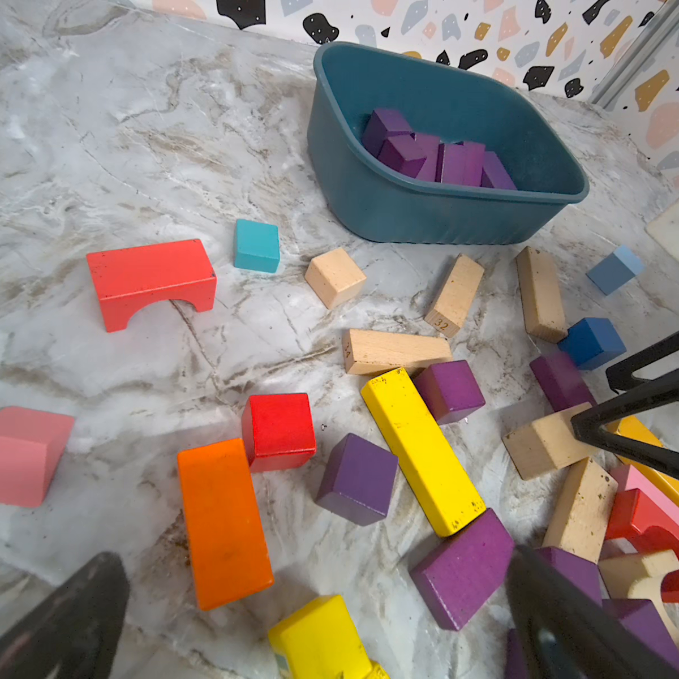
the orange block at (x=230, y=557) width, estimated - 0.028 m
